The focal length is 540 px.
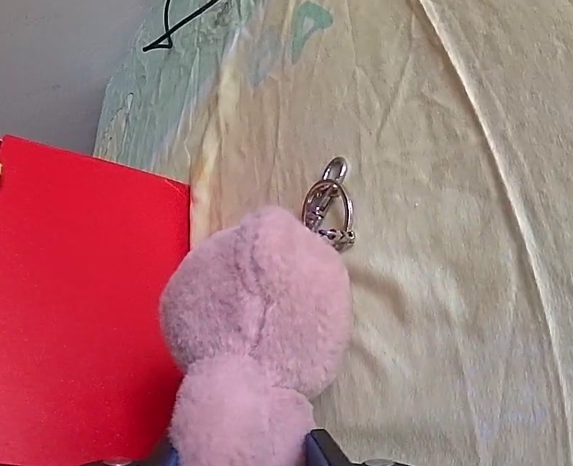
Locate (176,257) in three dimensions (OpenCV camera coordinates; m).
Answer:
(-0.065, 0.014, 0.316)

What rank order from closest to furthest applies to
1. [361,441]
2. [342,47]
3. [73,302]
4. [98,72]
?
[361,441], [342,47], [73,302], [98,72]

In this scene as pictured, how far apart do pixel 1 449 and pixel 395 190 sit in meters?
0.202

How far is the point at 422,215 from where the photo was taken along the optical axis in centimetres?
16.7

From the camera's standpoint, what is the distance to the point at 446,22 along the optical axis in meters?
0.176

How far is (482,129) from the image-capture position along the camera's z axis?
153 millimetres

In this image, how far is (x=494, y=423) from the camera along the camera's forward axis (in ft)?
0.403

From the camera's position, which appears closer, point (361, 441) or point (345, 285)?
point (345, 285)

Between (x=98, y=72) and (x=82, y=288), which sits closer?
(x=82, y=288)

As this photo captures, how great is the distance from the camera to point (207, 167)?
1.075 ft

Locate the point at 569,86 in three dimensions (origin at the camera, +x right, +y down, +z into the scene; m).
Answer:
(0.076, -0.042, 0.128)

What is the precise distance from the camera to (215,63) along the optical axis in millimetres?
374

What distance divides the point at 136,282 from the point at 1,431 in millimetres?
113

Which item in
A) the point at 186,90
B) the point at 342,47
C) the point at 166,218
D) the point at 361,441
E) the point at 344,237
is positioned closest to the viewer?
the point at 361,441

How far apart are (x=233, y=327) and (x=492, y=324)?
0.068 meters

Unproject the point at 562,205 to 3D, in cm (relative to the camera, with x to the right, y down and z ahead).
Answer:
(6.9, -0.9, 12.3)

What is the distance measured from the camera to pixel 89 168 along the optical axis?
0.312 meters

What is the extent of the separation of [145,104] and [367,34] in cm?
35.3

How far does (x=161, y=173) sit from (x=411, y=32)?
0.870 feet

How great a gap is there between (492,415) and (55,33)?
0.736 m

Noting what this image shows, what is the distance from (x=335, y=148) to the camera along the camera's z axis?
0.217 m

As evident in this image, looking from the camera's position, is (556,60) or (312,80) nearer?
(556,60)

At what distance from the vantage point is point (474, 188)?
151mm
